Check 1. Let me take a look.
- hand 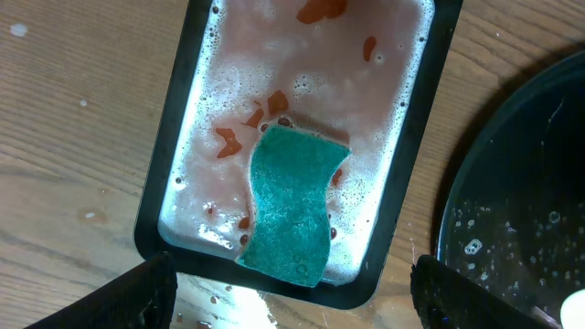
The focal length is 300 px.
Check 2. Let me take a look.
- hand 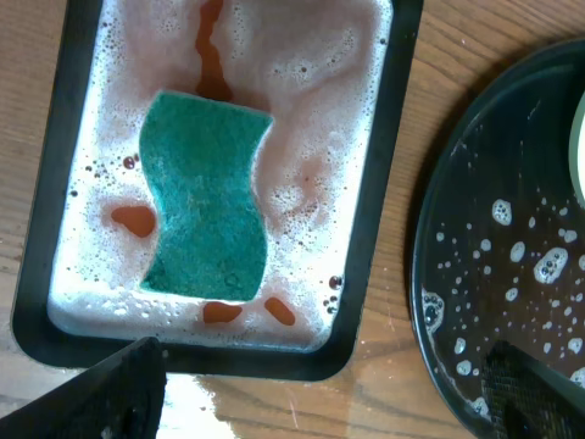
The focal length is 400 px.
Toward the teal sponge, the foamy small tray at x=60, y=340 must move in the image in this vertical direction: up.
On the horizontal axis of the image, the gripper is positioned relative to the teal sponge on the right.
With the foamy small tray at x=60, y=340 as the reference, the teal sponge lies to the right in the picture.
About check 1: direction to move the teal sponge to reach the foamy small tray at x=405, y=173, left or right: right
